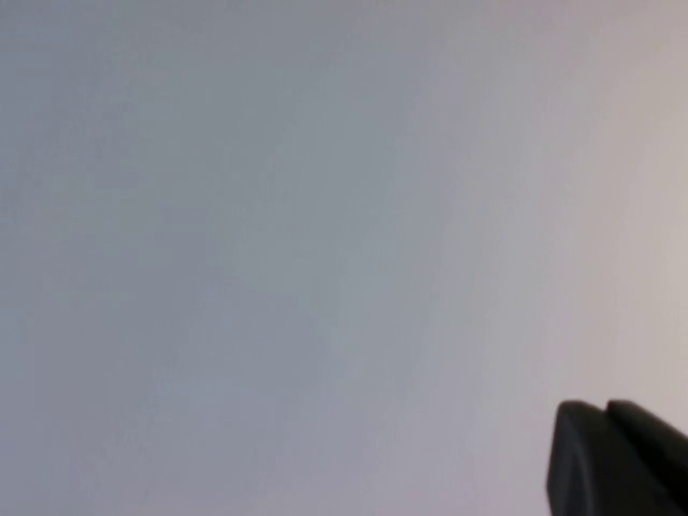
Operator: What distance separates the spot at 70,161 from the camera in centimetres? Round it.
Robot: 33 cm.
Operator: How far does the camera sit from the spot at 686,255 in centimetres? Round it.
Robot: 38 cm.
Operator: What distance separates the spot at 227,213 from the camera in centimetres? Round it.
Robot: 35 cm.
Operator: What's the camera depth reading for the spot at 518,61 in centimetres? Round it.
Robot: 36 cm.
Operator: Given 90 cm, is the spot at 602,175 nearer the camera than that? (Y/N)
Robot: Y.
